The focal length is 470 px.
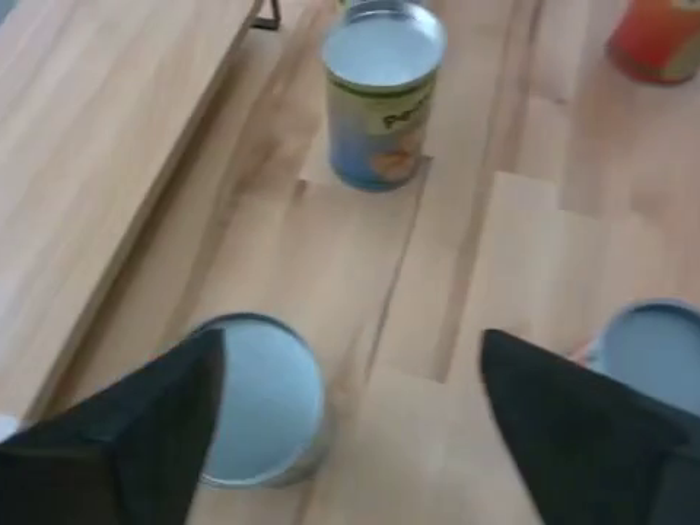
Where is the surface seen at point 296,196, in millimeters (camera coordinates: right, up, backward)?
(-39, 47, -336)

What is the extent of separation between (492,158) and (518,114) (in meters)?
0.046

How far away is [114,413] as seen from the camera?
6.3 centimetres

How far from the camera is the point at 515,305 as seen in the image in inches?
11.88

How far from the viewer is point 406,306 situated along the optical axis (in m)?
0.302

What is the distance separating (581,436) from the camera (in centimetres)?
7.5

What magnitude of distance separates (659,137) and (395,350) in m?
0.246

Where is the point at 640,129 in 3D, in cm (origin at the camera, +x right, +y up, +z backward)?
(20.8, 9.6, -35.5)

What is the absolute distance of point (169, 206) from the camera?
1.097ft

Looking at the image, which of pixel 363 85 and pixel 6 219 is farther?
pixel 6 219

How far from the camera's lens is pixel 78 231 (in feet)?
0.911

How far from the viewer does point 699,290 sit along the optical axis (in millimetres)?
304

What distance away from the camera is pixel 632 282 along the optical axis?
30.7 cm

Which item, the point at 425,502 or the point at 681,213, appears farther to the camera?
the point at 681,213

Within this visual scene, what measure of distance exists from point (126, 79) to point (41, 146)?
0.075 m

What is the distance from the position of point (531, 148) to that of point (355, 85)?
16.1cm

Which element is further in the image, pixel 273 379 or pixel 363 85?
pixel 363 85

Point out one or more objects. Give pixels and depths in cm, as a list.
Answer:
- carrot can (665,358): 23.7 cm
